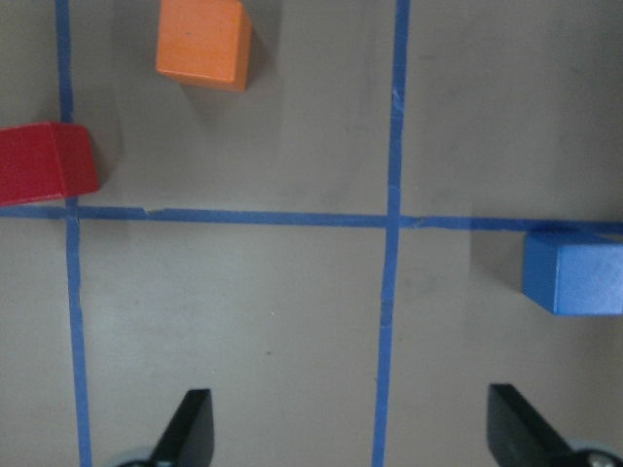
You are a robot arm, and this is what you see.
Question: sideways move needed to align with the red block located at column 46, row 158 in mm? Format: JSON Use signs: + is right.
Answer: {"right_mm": -183}

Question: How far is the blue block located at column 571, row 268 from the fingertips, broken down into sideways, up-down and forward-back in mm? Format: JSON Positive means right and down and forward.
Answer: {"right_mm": 161, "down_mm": -18, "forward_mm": 147}

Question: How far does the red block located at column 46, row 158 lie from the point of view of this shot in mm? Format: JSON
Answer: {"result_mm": 289}

